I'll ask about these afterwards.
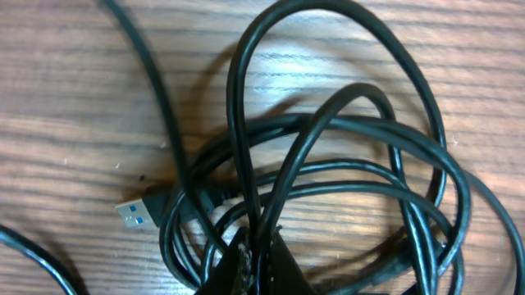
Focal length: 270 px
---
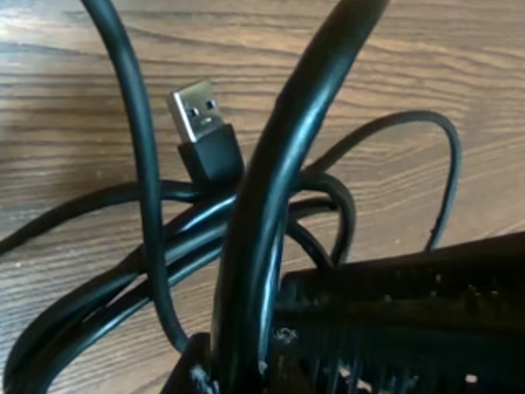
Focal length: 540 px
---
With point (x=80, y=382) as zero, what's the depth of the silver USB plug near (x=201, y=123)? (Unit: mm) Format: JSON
{"answer_mm": -112}
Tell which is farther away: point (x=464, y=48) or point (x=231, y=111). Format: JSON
{"answer": "point (x=464, y=48)"}
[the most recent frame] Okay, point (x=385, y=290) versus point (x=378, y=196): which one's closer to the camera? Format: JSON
{"answer": "point (x=385, y=290)"}
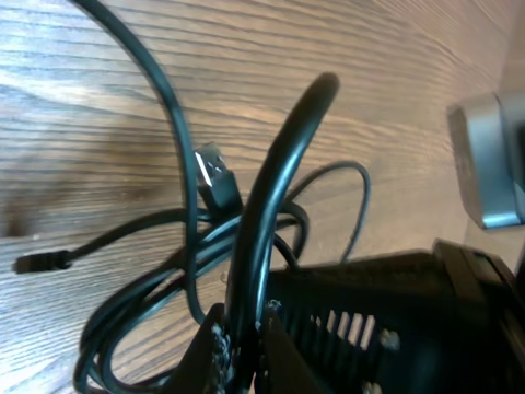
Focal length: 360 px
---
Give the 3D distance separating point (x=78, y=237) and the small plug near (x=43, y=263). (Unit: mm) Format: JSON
{"answer_mm": 23}
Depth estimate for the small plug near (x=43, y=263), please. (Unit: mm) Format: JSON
{"answer_mm": 193}
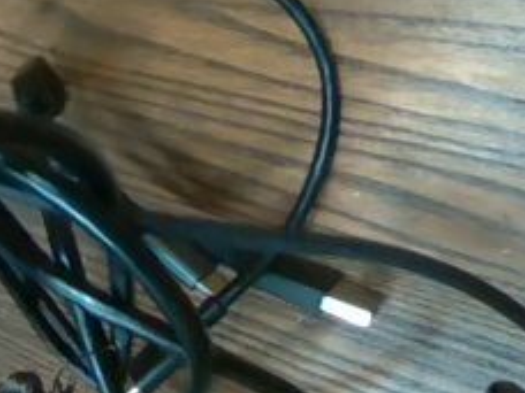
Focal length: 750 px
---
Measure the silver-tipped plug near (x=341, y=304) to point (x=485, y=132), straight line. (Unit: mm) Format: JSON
{"answer_mm": 61}
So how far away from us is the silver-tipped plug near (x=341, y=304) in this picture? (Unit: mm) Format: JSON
{"answer_mm": 208}
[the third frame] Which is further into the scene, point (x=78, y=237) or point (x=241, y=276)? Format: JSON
{"answer": "point (x=78, y=237)"}
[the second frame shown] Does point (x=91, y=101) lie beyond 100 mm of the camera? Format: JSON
{"answer": true}
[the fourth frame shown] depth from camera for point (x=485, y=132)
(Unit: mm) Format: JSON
{"answer_mm": 183}
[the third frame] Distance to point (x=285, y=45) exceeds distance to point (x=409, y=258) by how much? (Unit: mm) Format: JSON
{"answer_mm": 150}
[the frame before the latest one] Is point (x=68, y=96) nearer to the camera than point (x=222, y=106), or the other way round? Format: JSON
{"answer": "point (x=68, y=96)"}
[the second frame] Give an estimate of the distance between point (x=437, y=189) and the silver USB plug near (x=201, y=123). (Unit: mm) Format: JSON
{"answer_mm": 325}
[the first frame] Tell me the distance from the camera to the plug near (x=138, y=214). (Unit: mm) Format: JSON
{"answer_mm": 111}
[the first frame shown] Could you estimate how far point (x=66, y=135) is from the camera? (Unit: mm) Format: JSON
{"answer_mm": 102}
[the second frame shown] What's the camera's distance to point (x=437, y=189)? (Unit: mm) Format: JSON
{"answer_mm": 419}
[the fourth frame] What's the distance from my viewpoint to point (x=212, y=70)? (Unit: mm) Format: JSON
{"answer_mm": 217}
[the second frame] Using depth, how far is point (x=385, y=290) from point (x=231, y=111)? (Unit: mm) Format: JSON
{"answer_mm": 149}
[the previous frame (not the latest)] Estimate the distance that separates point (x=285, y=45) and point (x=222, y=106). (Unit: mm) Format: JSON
{"answer_mm": 81}
